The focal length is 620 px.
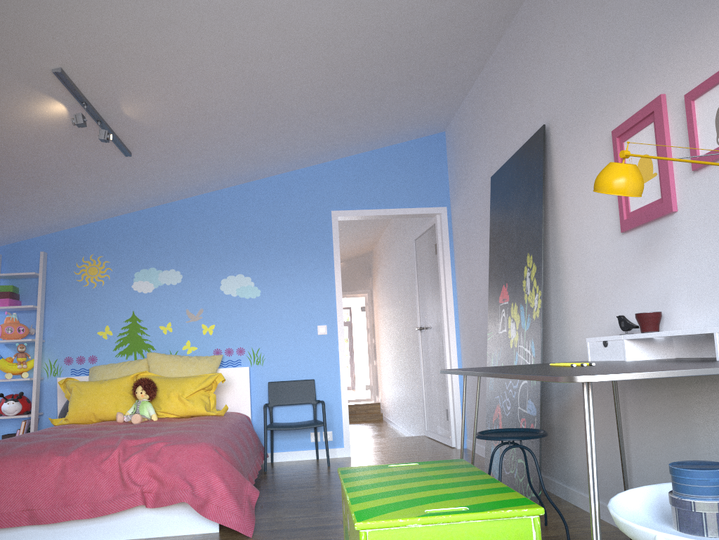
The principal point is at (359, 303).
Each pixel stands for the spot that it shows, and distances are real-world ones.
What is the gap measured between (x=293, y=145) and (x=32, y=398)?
2837 millimetres

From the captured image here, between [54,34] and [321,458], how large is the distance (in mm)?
3705

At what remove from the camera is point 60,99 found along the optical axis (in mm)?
3195

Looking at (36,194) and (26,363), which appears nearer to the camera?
(36,194)

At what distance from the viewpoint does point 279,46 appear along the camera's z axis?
10.8ft

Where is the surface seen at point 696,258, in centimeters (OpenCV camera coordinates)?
(117, -16, 216)

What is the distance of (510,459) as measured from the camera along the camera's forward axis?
3606mm

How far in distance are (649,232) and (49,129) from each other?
10.3 feet

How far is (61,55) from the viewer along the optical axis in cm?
282

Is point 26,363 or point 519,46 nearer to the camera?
point 519,46

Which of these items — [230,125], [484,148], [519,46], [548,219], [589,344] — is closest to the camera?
[589,344]

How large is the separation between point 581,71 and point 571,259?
2.95 ft

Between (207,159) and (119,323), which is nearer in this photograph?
(207,159)

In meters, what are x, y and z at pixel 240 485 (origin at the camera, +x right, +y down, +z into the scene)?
(-0.61, 0.92, 3.17)

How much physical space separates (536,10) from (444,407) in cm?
340

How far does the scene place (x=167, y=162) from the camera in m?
4.44

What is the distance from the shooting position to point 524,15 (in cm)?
362

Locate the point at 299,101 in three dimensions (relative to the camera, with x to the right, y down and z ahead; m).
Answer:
(-0.39, -1.33, 4.08)

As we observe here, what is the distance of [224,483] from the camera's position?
10.0 ft

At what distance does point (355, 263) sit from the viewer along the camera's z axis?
1206cm

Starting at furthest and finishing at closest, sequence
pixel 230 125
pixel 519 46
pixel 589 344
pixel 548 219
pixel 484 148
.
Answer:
pixel 484 148 > pixel 230 125 > pixel 519 46 > pixel 548 219 > pixel 589 344

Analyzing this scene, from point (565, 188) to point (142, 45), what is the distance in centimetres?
218

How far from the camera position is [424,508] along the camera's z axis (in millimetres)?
1620
